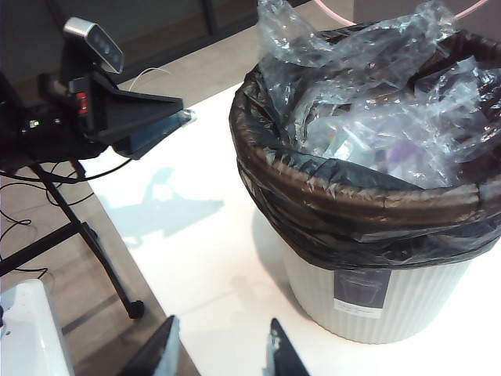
- tool tip to the wrinkled black garbage bag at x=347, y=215 along axis: 0.109 m
- the wrinkled black garbage bag side-to-side offset from the jaws: 0.061 m to the right
